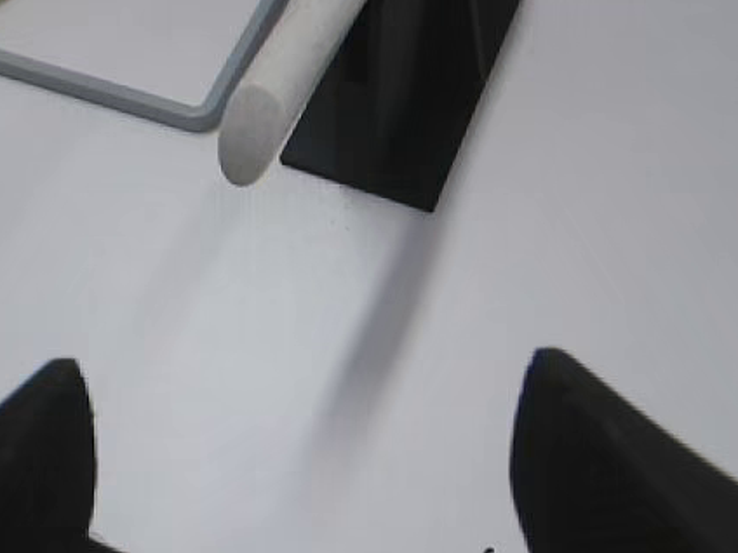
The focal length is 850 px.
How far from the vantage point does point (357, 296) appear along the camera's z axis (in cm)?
37.0

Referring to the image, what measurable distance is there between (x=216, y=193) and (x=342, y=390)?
0.369 ft

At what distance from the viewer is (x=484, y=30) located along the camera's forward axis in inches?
17.20

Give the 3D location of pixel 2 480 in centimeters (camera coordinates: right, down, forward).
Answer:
(-3.7, 2.1, 8.6)

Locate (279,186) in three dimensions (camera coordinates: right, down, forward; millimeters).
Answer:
(-42, -42, 396)

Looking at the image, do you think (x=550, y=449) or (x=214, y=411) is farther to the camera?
(x=214, y=411)

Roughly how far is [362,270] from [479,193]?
67mm

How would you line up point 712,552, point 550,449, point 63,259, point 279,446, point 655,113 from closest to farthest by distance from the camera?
1. point 712,552
2. point 550,449
3. point 279,446
4. point 63,259
5. point 655,113

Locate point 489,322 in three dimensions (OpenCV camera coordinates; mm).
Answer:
(51, 19, 366)

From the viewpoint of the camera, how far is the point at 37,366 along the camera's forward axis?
35.0 cm

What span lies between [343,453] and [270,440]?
2.9cm

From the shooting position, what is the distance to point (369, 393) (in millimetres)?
350

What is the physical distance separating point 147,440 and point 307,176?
0.141m

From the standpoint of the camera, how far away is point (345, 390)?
13.79 inches

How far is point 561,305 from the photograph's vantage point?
0.370 meters

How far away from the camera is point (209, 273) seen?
37.4 centimetres

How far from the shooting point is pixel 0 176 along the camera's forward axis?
1.298 ft

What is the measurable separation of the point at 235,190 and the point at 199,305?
0.200ft

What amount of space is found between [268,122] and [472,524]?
17.6 centimetres

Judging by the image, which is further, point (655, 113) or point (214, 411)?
point (655, 113)

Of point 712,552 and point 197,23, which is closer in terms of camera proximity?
point 712,552

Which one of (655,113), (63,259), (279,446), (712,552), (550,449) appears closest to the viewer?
(712,552)

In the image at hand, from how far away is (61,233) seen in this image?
15.01 inches
